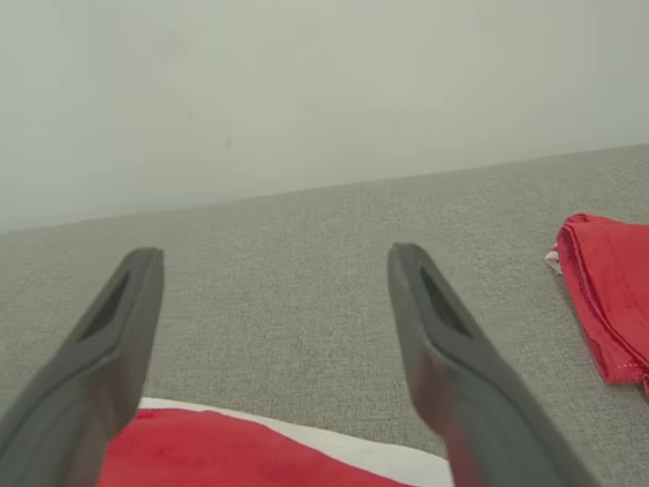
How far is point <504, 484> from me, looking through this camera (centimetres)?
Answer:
Approximately 7cm
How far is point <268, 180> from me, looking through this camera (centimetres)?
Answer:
Approximately 63cm
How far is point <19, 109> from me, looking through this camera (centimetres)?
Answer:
Approximately 59cm
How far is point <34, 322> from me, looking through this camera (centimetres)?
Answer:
Approximately 35cm
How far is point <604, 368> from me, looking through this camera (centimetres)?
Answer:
Approximately 26cm
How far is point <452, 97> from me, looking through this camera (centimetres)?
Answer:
Approximately 58cm
